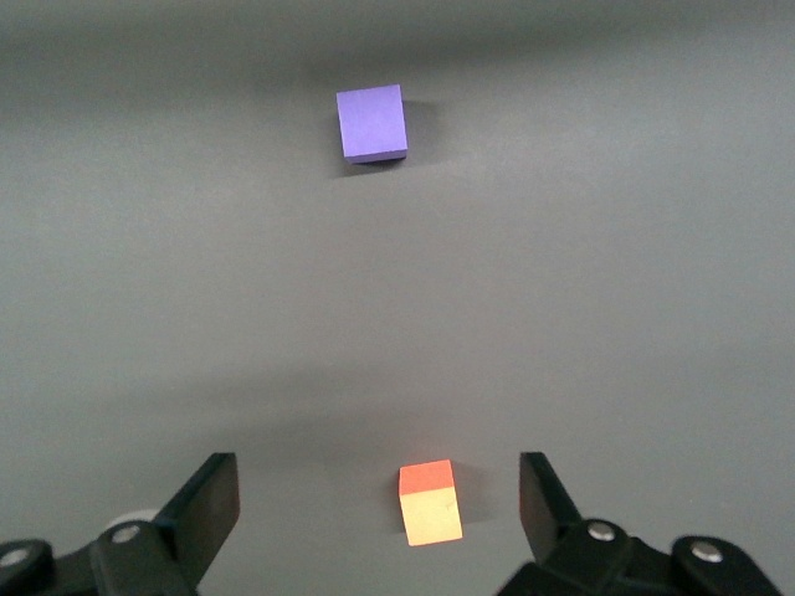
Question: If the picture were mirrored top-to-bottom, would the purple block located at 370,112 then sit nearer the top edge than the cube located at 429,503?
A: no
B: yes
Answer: A

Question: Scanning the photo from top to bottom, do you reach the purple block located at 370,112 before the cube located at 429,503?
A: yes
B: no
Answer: A

